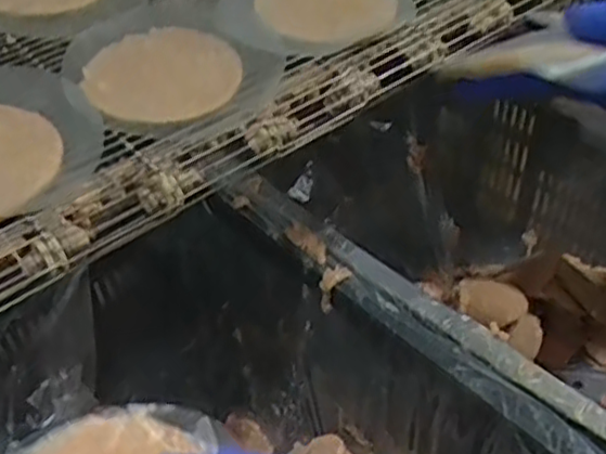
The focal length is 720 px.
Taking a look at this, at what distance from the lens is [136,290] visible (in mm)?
716

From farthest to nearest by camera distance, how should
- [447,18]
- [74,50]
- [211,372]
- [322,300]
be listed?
1. [211,372]
2. [322,300]
3. [447,18]
4. [74,50]

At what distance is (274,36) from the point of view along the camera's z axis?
42.4 centimetres

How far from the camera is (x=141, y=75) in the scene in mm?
407

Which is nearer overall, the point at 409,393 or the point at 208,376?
the point at 409,393

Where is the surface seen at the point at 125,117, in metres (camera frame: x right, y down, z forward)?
(-0.094, -0.058, 0.382)

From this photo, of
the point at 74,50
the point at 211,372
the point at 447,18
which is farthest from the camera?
the point at 211,372

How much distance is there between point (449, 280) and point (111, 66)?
21.40 inches

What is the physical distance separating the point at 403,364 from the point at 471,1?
24.6cm

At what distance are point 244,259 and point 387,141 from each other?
298 millimetres

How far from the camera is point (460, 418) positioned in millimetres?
480

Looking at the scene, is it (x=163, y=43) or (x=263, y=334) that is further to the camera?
(x=263, y=334)

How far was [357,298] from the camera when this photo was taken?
513 millimetres

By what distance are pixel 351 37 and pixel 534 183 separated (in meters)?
0.458

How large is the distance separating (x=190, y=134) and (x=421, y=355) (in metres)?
0.217

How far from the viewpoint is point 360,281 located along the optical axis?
519 mm

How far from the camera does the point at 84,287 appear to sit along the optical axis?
26.05 inches

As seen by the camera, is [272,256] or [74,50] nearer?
[74,50]

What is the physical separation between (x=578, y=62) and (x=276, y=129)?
0.151 meters

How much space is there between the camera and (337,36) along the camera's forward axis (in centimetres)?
44.2

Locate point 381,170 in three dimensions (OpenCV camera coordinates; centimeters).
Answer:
(9.0, -6.5, 84.6)

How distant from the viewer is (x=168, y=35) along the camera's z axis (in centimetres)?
43.2

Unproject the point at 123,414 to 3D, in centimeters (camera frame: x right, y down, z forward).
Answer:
(-7.7, 8.0, 30.4)
